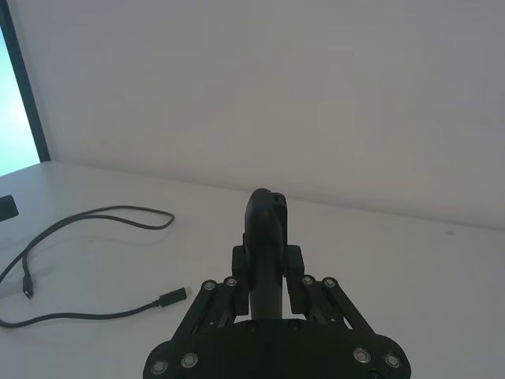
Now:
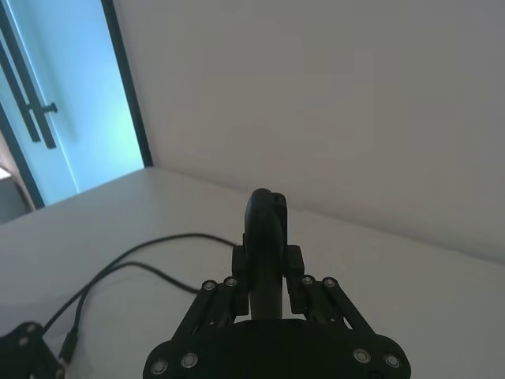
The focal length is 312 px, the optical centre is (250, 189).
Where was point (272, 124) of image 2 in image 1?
[179, 119]
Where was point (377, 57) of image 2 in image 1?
[256, 74]
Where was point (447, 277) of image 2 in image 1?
[303, 217]
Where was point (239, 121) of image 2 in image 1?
[148, 116]
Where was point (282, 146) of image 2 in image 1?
[187, 137]
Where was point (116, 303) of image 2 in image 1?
[59, 260]
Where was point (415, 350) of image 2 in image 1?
hidden
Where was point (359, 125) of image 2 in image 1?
[246, 122]
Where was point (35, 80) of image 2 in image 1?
out of view
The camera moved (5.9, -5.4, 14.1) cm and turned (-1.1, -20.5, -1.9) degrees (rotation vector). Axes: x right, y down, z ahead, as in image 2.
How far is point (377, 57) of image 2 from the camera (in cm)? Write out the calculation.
Match in image 1: (256, 74)
Lens distortion: small
Corrected for the turn = (256, 74) rotated by (1.1, 20.5, 1.9) degrees = (378, 60)
Parallax in y = 60 - 57 = 3 px, too small to triangulate
Depth: about 40.6 cm
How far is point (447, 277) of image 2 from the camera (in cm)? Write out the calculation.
Match in image 1: (303, 217)
Lens distortion: small
Corrected for the turn = (303, 217) rotated by (1.1, 20.5, 1.9) degrees = (430, 218)
Parallax in y = 218 - 277 = -59 px
Pixels from centre = 218 - 189 = 29 px
Depth = (focal length * move down - pixels from centre * move ahead) / parallax = (312 * (-5.4) - 29 * 14.1) / (-59) = (-1684.8 - 408.9) / (-59) = -2093.7 / (-59) = 35.5 cm
